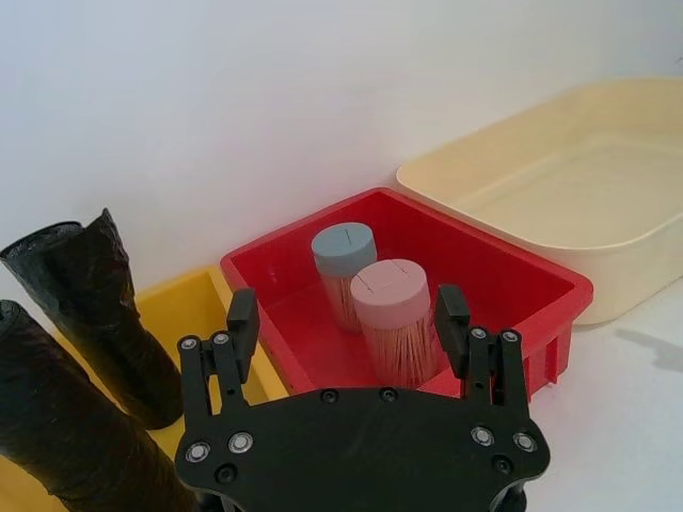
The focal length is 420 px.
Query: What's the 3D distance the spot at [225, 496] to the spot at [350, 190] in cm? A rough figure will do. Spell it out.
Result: Thirty-eight centimetres.
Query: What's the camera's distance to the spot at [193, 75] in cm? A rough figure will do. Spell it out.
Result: Thirty-four centimetres.
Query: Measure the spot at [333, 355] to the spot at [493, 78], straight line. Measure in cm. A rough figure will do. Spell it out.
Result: Thirty-eight centimetres.
